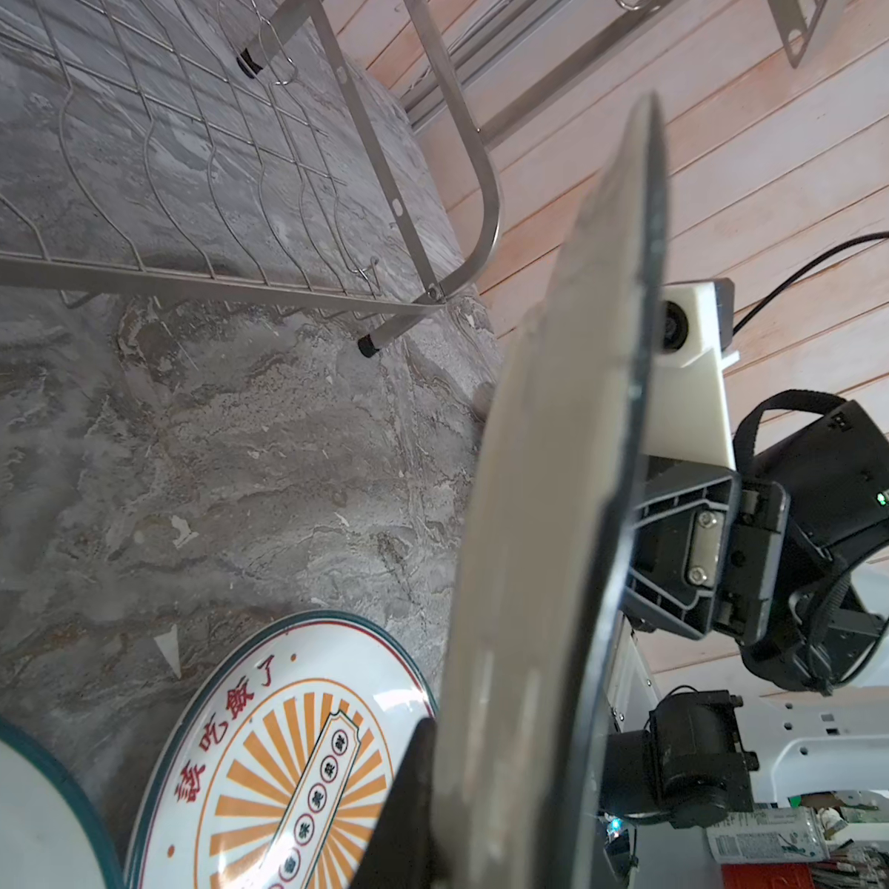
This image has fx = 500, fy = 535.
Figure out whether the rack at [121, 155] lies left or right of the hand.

left

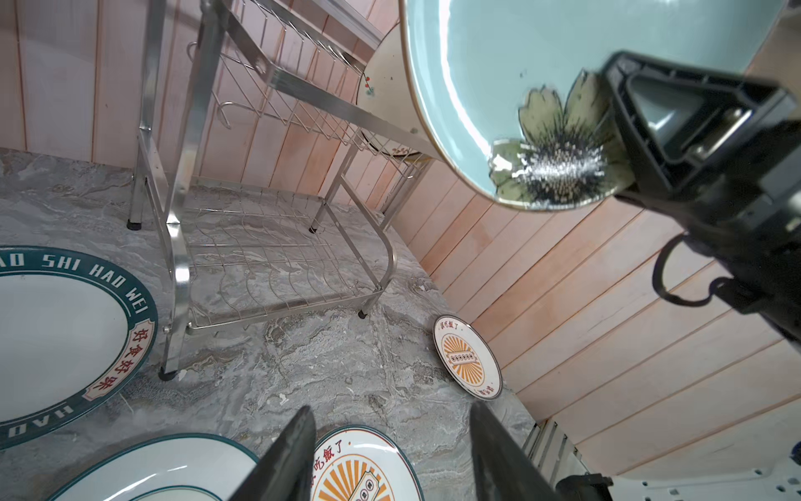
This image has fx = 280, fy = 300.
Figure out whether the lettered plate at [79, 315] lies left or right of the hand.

left

